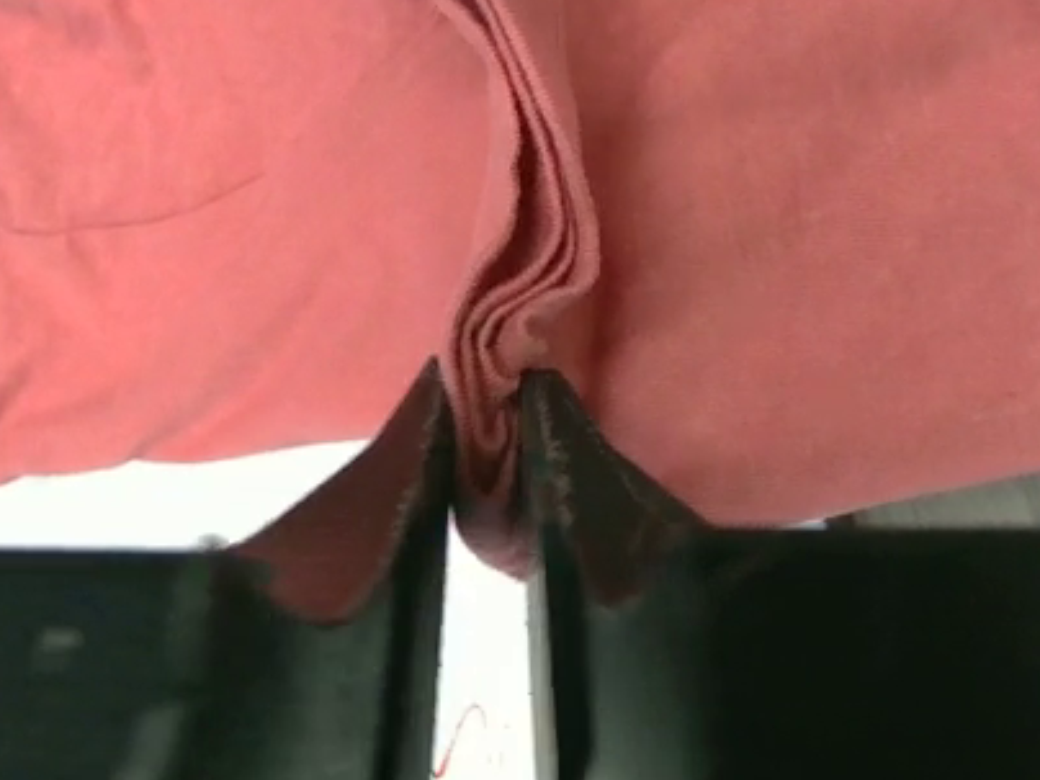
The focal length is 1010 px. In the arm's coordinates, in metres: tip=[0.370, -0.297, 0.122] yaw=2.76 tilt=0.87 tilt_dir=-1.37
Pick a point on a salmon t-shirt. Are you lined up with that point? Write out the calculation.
Salmon t-shirt: pixel (930, 24)
Where the gripper would land if lowered vertically: (689, 293)
Gap right in the image ≈ 0.040 m
Gap up in the image ≈ 0.055 m
Image right, in the arm's axes = (cos(yaw), sin(yaw)) = (cos(2.76), sin(2.76)) = (-0.928, 0.372)
Image up, in the arm's axes = (-sin(yaw), cos(yaw)) = (-0.372, -0.928)
Move = gap right · image right + gap up · image up = 0.040 · (-0.928, 0.372) + 0.055 · (-0.372, -0.928) = (-0.058, -0.036) m
New position = tip + move = (0.370, -0.297) + (-0.058, -0.036) = (0.312, -0.333) m
Distance to move = √((-0.058)² + (-0.036)²) = 0.068 m
Lined up (within 0.02 m)? 0.068 ≥ 0.02, so no
